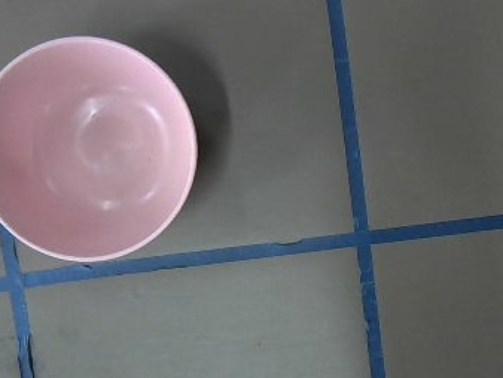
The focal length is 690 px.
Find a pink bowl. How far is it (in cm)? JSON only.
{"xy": [82, 131], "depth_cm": 45.9}
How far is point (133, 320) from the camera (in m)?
0.475
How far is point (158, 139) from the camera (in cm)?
45.9
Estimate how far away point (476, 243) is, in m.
0.472
